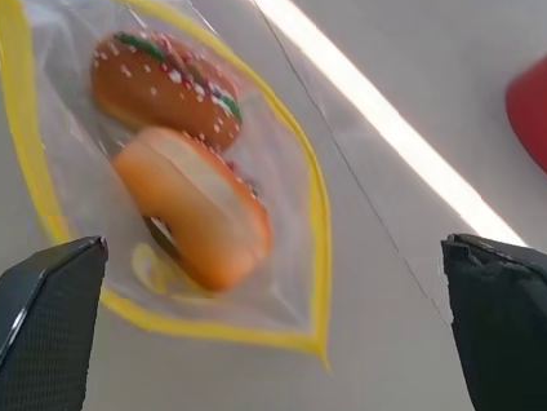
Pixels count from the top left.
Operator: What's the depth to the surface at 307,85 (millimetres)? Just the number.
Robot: 315
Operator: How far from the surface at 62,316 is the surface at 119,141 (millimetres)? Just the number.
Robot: 162
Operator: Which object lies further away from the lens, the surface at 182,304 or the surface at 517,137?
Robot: surface at 517,137
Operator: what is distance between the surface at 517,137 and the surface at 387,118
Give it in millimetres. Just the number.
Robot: 122
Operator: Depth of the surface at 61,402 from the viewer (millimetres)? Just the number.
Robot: 72
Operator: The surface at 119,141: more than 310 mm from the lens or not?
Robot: No
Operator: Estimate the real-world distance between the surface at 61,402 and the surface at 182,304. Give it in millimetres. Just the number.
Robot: 143
